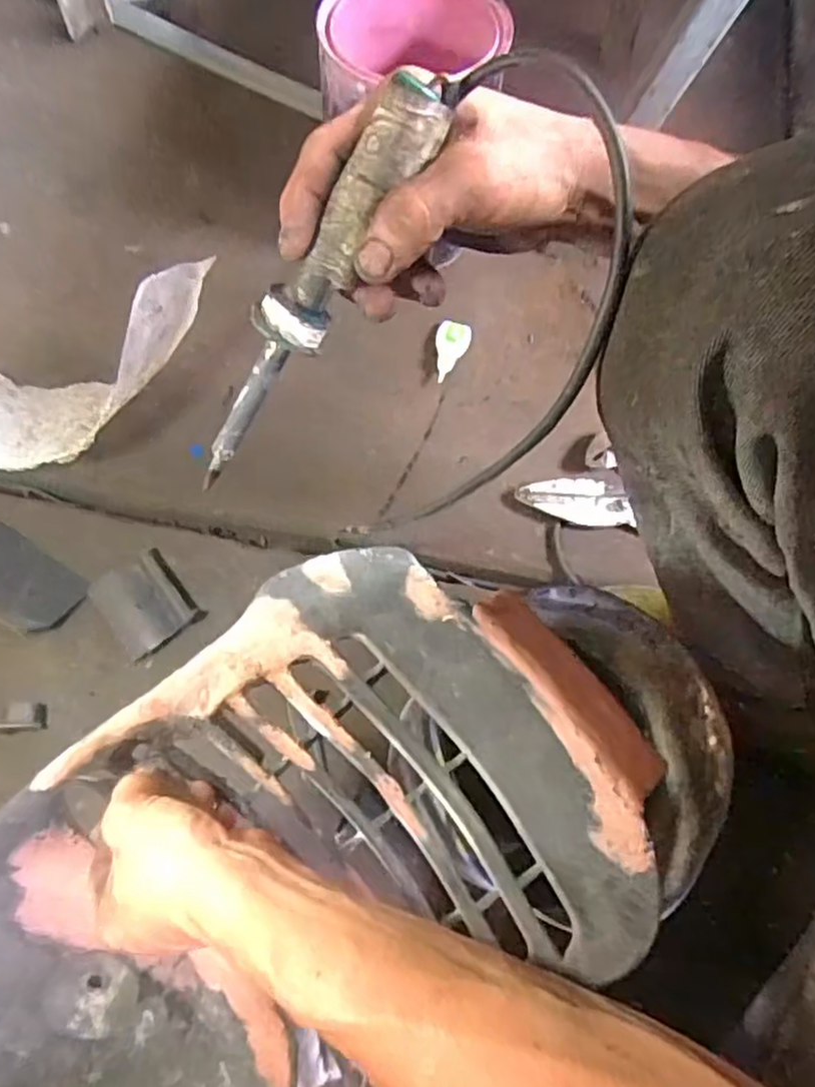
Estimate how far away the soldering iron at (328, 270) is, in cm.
30.7
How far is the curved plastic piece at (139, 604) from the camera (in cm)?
59.6
